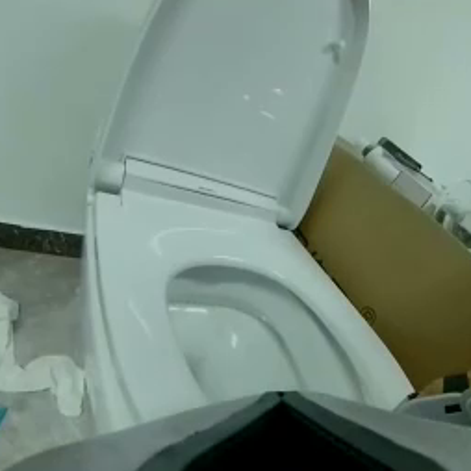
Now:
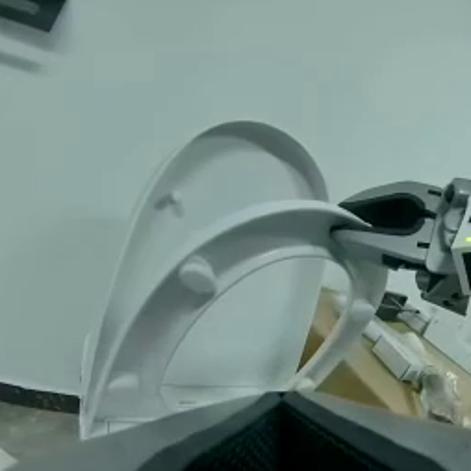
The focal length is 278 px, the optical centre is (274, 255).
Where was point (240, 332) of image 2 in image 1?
[264, 126]
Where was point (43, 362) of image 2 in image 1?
[43, 194]
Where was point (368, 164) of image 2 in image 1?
[398, 13]
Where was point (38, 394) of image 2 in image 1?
[37, 233]
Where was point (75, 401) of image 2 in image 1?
[76, 241]
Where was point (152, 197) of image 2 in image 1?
out of view
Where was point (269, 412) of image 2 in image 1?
on the gripper
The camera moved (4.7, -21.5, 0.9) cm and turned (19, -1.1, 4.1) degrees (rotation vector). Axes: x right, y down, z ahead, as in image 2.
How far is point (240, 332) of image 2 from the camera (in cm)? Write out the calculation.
Same point in image 1: (264, 126)
Lens distortion: too large to triangulate
Estimated depth ≈ 52.8 cm
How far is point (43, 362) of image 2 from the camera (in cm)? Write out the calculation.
Same point in image 1: (43, 194)
Lens distortion: too large to triangulate
Estimated depth ≈ 64.2 cm
